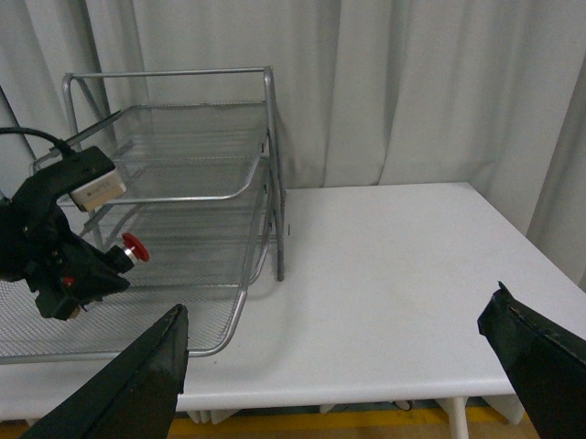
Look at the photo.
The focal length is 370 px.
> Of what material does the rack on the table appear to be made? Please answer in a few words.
Metal wire mesh
> What's the depth to the spot @ (134, 245) (millimetres)? Roughly is fine. Just the number.
362
> camera-to-pixel (417, 91) minus camera-to-pixel (394, 328) (millimetres)? Roughly is fine. Just the number.
203
> Who's closer to the camera, the rack @ (267, 137) or pixel (16, 342)?
pixel (16, 342)
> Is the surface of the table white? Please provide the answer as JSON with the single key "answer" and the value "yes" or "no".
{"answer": "yes"}
> How much distance separates the camera from the white table @ (394, 275) (millimetres)? Roughly is fine. Just the number.
517
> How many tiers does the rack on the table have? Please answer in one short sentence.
The rack has two tiers.
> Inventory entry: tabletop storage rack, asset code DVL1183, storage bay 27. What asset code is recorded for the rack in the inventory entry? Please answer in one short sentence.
The recorded asset code is DVL1183.
